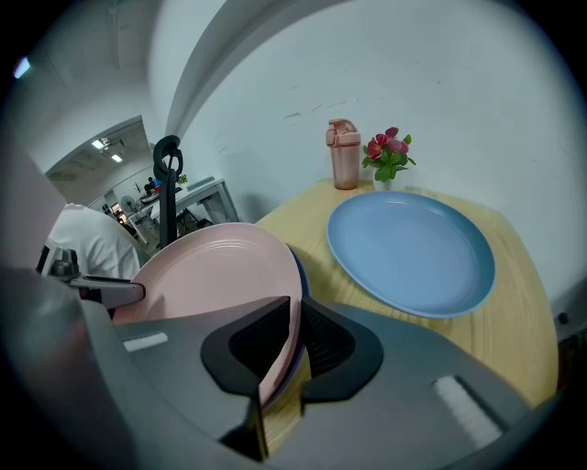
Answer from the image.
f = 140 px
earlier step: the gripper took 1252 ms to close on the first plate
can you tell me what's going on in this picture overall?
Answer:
a gripper with black fingertips is reaching over a light wooden table set against a white wall, with plates and a few other items on it. on the left, past the table, the room opens up into a workspace with another desk and someone in a white top.
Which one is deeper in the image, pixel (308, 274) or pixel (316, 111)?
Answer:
That would be pixel (316, 111).
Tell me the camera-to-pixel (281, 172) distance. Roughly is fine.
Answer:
604 mm.
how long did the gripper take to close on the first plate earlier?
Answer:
it took 1252 ms to close on the first plate.
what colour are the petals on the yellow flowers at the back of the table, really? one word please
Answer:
red
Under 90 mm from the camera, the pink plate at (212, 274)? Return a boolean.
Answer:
False
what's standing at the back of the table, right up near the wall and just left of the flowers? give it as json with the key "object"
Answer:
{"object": "pink bottle"}
